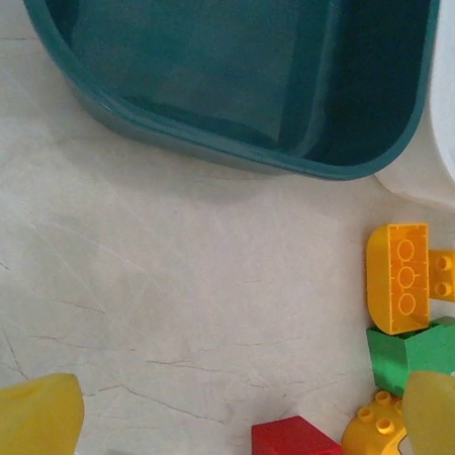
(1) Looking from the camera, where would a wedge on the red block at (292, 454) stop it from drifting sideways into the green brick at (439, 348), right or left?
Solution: right
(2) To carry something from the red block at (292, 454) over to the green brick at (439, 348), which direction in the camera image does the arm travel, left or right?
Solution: right
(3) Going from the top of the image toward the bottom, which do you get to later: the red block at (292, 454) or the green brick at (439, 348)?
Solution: the red block
